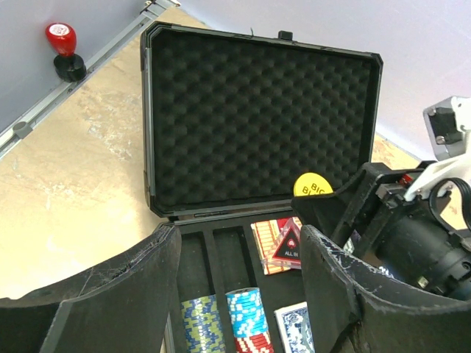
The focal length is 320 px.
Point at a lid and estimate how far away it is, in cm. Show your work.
Location: (260, 103)
Endpoints: (261, 37), (261, 204)
Apparent size = 204 - 37 = 167 px
Physical size ~ 20.9 cm
Distance = focal length * physical size / apparent size = 320 * 20.9 / 167 = 40.0 cm
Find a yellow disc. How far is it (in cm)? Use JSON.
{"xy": [312, 184], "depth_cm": 35.3}
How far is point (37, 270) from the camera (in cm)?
34.1
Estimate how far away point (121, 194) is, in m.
0.41
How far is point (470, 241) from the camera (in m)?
0.21
